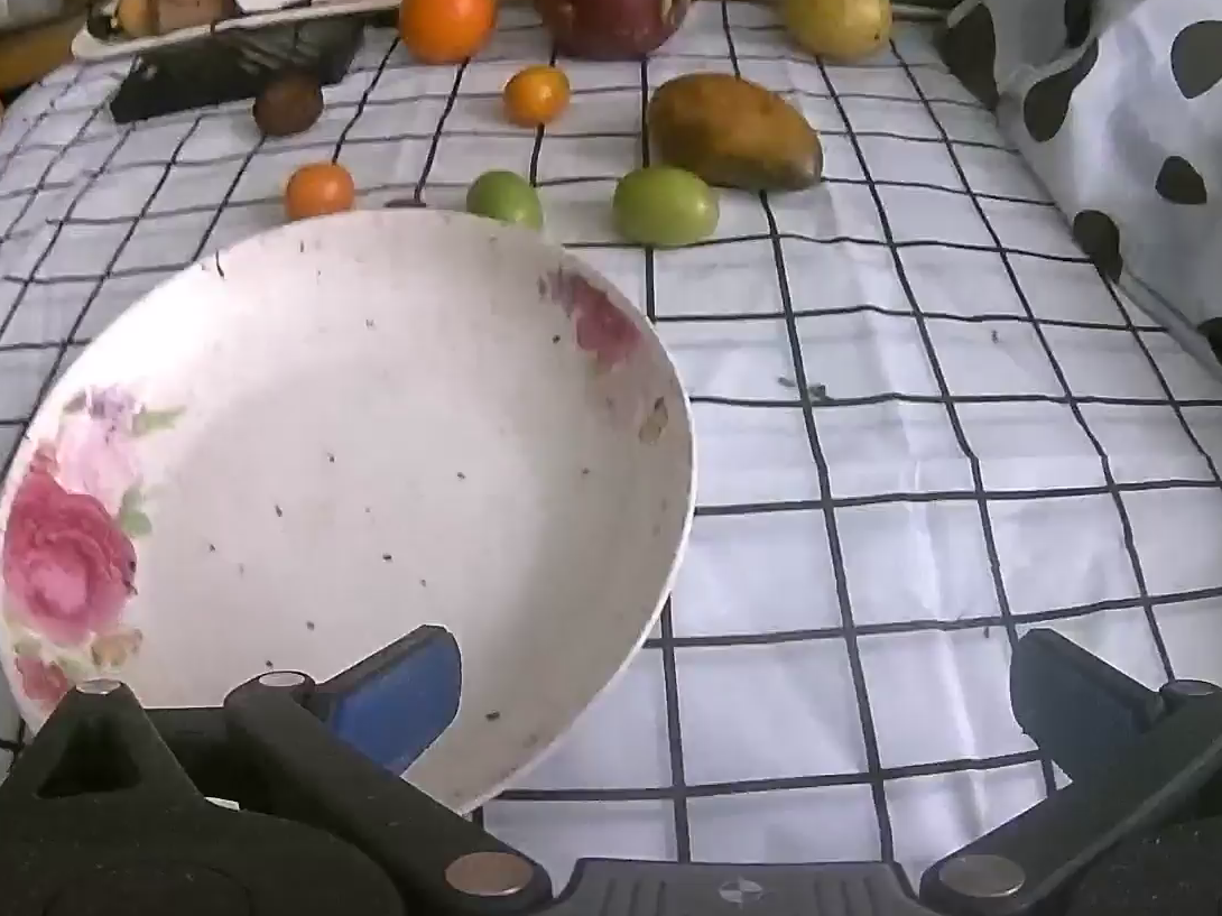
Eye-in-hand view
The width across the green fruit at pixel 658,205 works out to 3.8 cm.
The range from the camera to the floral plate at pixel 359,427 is 23.2 cm.
